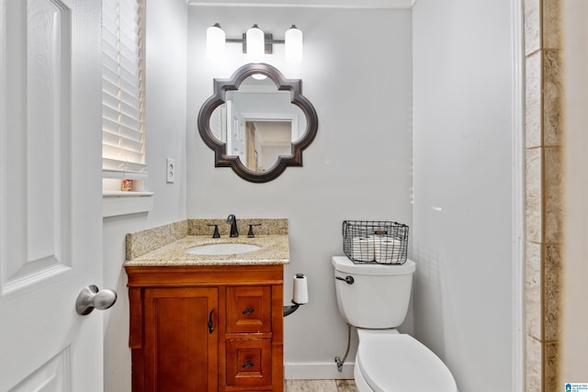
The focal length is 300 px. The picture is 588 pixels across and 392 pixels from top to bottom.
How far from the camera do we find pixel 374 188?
184 cm

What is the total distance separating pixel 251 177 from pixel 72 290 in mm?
1277

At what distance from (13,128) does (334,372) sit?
1.91m

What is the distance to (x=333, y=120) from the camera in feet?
6.00

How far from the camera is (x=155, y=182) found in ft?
4.66

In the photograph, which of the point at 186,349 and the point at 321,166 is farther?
the point at 321,166

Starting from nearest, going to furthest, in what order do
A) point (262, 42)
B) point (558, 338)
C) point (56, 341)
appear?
point (56, 341)
point (558, 338)
point (262, 42)

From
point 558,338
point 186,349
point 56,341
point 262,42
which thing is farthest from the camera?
point 262,42

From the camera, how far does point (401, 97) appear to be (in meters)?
1.83

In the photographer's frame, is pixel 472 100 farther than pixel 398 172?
No

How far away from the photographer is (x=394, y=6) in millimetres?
1824

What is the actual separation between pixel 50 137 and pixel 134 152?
2.40 feet

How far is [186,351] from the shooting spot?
1.14 meters

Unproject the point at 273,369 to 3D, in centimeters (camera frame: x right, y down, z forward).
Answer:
(-8, 68, 116)

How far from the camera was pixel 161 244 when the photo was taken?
56.5 inches

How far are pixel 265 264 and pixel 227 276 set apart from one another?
0.52 ft

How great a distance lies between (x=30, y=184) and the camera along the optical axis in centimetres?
50

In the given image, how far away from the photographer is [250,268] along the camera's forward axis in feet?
3.84

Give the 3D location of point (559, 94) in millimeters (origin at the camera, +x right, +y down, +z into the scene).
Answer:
(782, -300, 876)

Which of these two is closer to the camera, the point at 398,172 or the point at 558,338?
the point at 558,338

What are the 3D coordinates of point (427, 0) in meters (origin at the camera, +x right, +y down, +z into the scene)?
(0.73, -1.07, 1.63)

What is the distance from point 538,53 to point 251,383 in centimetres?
149

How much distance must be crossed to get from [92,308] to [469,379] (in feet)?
4.69
